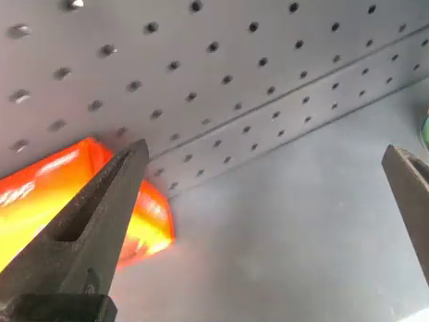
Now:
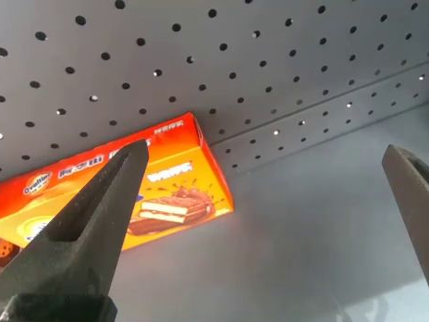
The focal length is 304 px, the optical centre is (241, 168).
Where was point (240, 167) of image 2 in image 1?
[182, 185]
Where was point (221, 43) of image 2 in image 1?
[102, 46]
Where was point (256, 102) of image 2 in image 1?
[182, 113]
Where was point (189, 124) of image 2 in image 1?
[86, 156]
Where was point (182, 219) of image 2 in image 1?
hidden
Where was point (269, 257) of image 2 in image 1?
[217, 299]
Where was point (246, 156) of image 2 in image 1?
[185, 173]
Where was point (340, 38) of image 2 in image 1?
[278, 21]
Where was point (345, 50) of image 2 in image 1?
[288, 36]
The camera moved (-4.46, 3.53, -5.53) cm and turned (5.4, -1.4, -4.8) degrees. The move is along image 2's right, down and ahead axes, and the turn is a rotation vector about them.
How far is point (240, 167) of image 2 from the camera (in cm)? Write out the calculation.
Same point in image 1: (182, 185)
Lens distortion: small
Without the rotation = (182, 185) rotated by (-5.4, 1.4, 4.8) degrees = (187, 209)
Parallax in x = 187 - 240 = -53 px
Pixels from centre = 187 - 241 = -54 px
Depth = (focal length * move right - pixels from centre * move ahead) / parallax = (304 * (-4.46) - (-54) * (-5.53)) / (-53) = (-1355.84 - 298.62) / (-53) = -1654.46 / (-53) = 31.2 cm
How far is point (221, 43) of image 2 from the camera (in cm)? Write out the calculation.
Same point in image 1: (102, 46)
Lens distortion: small
Without the rotation = (102, 46) rotated by (-5.4, 1.4, 4.8) degrees = (124, 69)
Parallax in x = 124 - 221 = -97 px
Pixels from centre = 124 - 241 = -117 px
Depth = (focal length * move right - pixels from centre * move ahead) / parallax = (304 * (-4.46) - (-117) * (-5.53)) / (-97) = (-1355.84 - 647.01) / (-97) = -2002.85 / (-97) = 20.6 cm
